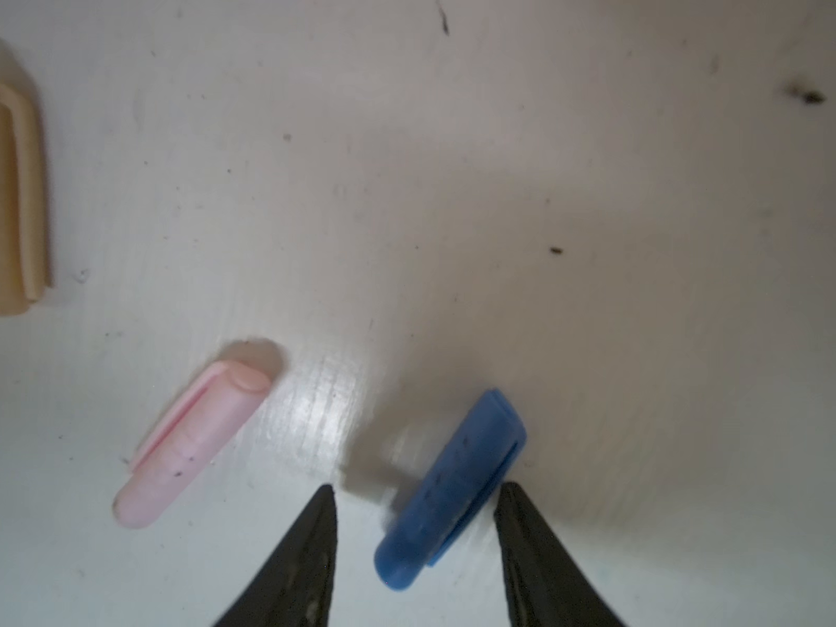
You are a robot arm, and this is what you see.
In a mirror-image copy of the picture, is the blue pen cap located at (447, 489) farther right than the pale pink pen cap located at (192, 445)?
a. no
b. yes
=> a
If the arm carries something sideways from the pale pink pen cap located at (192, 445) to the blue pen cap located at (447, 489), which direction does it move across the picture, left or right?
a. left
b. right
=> b
